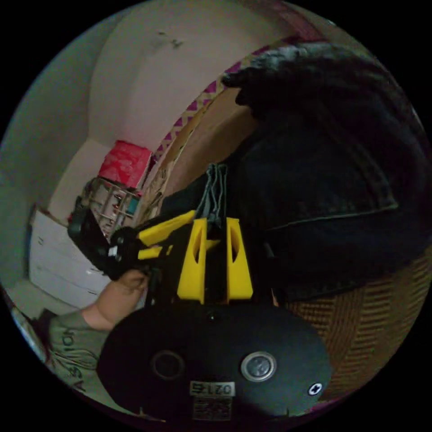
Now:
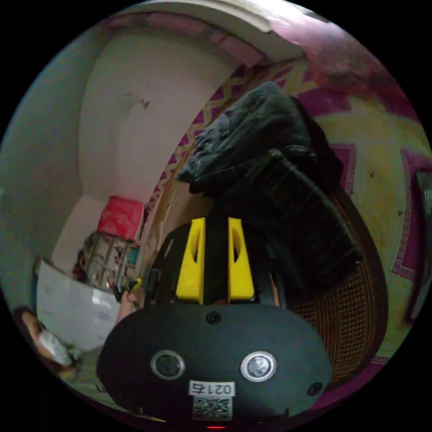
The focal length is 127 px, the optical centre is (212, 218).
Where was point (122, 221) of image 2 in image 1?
[125, 167]
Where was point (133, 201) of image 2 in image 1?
[141, 147]
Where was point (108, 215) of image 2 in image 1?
[111, 160]
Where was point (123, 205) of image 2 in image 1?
[129, 151]
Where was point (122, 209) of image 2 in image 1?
[128, 155]
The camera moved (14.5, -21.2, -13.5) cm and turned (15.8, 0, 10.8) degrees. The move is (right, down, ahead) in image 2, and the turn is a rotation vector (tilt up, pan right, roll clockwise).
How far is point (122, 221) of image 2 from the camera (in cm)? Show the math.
Match in image 1: (125, 167)
Lens distortion: too large to triangulate
Depth ≈ 365.6 cm
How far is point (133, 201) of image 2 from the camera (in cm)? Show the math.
Match in image 1: (141, 147)
Lens distortion: too large to triangulate
Depth ≈ 397.0 cm
